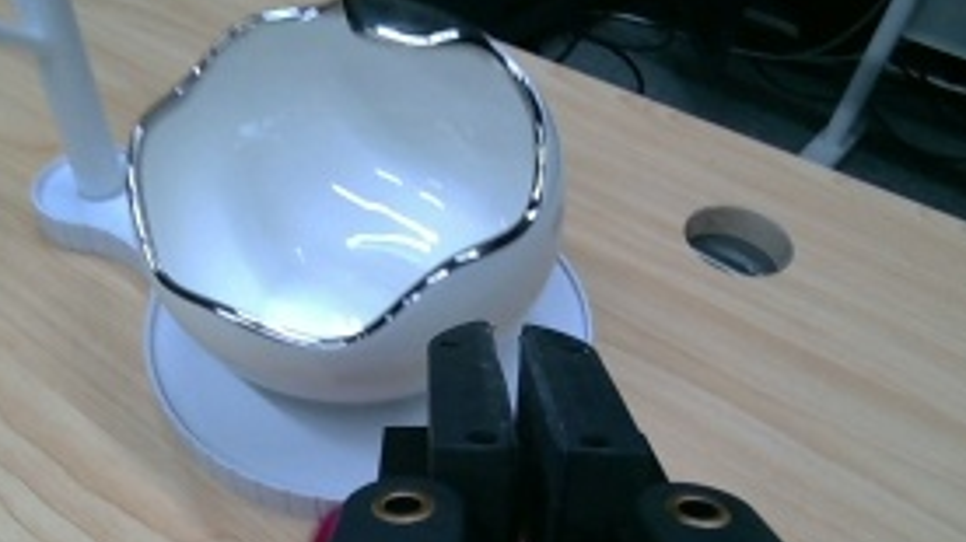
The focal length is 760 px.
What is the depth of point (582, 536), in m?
0.079
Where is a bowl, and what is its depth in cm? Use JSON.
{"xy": [344, 176], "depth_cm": 29.5}
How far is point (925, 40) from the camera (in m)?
1.355
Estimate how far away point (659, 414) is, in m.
0.284
